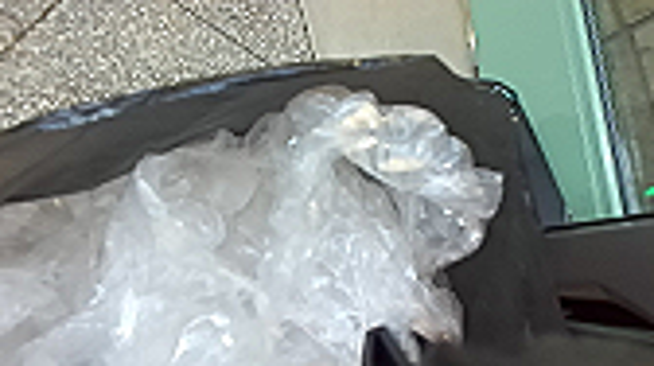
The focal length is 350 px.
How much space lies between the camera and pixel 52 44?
0.690 metres

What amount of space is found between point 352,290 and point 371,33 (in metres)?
0.936

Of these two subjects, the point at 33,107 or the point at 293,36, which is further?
the point at 293,36

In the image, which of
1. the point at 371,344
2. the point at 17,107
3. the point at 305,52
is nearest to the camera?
the point at 371,344

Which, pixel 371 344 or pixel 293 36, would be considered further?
pixel 293 36

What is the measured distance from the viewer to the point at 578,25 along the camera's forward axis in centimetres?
72.2

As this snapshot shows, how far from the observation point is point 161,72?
0.742 metres

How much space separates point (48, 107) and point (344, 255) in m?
0.697

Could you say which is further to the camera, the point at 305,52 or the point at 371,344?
the point at 305,52

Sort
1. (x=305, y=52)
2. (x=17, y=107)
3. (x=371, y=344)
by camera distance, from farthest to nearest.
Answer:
(x=305, y=52) → (x=17, y=107) → (x=371, y=344)

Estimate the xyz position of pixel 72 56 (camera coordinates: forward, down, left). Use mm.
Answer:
(695, -250, 502)

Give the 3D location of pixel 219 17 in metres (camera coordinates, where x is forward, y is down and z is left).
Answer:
(0.821, -0.386, 0.248)

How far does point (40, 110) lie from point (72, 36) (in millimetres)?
175

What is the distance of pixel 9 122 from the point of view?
0.602 meters

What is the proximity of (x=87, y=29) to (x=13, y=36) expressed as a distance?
0.124 meters

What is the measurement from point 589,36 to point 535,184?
39.5cm

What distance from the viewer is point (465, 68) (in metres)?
1.019

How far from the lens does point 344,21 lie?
93.3 centimetres

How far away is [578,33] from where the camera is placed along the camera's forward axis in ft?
2.363

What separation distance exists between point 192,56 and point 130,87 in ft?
0.545

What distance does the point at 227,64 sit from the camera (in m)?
0.793

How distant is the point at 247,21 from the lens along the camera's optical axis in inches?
33.09

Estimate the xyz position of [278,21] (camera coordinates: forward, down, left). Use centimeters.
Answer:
(86.8, -39.8, 11.9)
